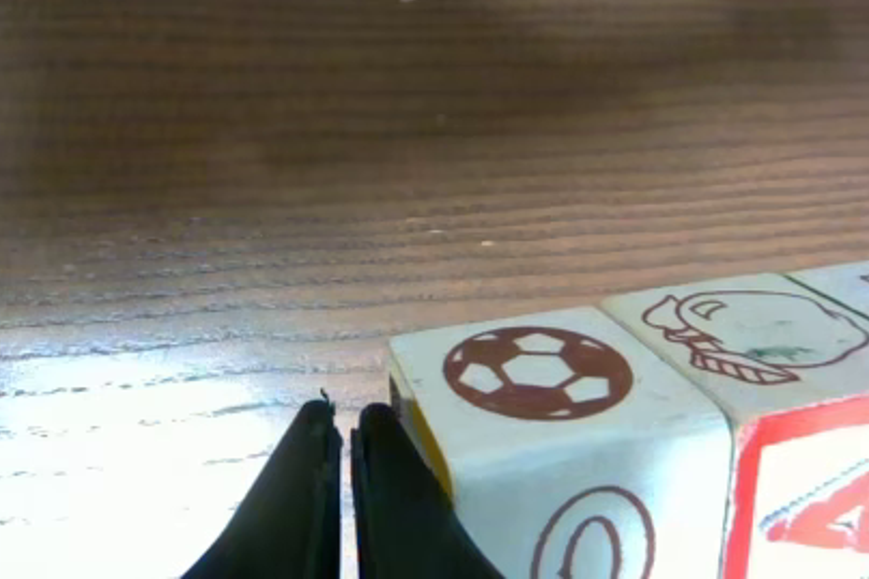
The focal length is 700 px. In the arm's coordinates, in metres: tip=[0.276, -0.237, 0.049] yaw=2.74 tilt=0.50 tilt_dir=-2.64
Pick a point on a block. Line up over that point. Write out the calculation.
Block: at (844, 403)
Going straight down, the gripper lands at: (257, 331)
Offset right in the image ≈ 0.050 m
Offset up in the image ≈ 0.012 m (as if seen from straight overhead; perspective puts the point's pixel below the landing spot)
Image right, in the arm's axes = (cos(yaw), sin(yaw)) = (cos(2.74), sin(2.74)) = (-0.920, 0.391)
Image up, in the arm's axes = (-sin(yaw), cos(yaw)) = (-0.391, -0.920)
Move = offset right × image right + offset up × image up = 0.050 × (-0.920, 0.391) + 0.012 × (-0.391, -0.920) = (-0.051, 0.009) m
New position = tip + move = (0.276, -0.237) + (-0.051, 0.009) = (0.225, -0.228) m
Length of the move = √((-0.051)² + 0.009²) = 0.052 m
Already lined up (within 0.02 m)? 0.052 ≥ 0.02, so no
